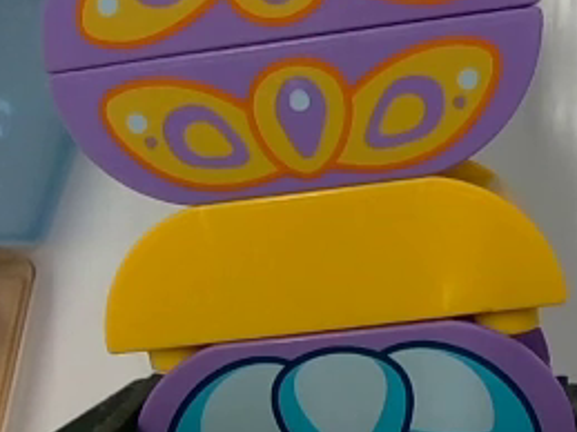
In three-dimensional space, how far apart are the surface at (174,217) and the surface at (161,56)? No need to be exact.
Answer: It comes to 0.02m.
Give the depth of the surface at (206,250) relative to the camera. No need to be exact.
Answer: Approximately 0.12m.
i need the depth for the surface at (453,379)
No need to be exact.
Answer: Somewhere near 0.11m.
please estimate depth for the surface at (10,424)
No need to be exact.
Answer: About 0.29m from the camera.
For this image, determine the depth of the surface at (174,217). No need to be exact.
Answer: The camera is 0.12m from the surface at (174,217).
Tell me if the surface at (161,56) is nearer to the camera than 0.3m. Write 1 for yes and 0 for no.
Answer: 1
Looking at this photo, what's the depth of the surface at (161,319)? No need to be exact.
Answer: Roughly 0.12m.
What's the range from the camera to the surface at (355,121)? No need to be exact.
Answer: 0.11m from the camera.
